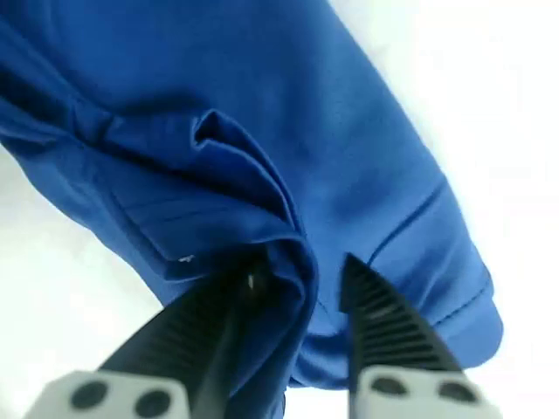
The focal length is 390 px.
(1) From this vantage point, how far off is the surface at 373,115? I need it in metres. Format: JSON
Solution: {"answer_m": 0.121}
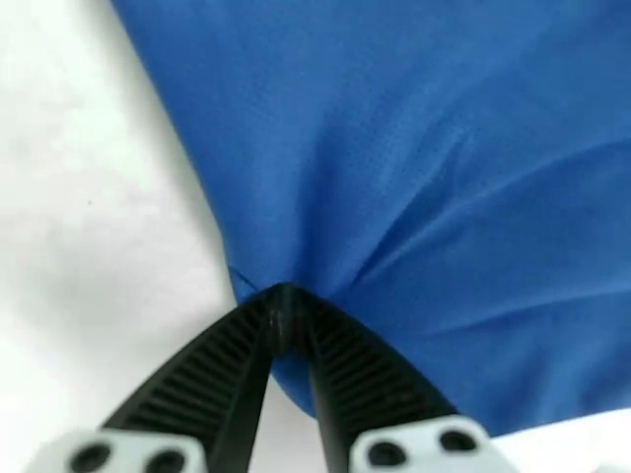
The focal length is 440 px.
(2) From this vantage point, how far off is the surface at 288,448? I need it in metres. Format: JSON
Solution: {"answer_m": 0.154}
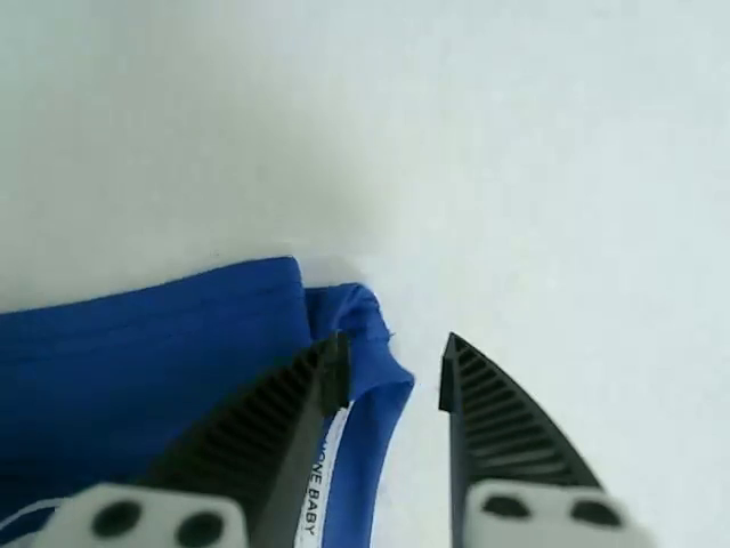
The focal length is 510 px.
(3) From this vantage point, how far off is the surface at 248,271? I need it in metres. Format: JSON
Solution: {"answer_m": 0.155}
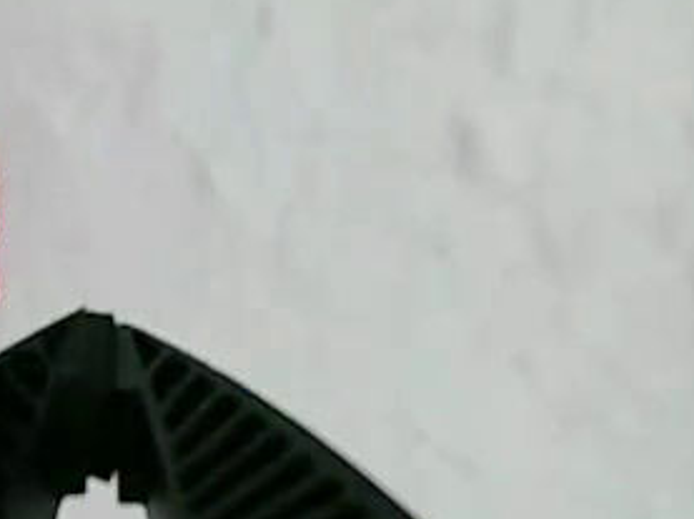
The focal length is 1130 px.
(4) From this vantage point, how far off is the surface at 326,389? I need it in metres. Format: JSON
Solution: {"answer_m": 0.244}
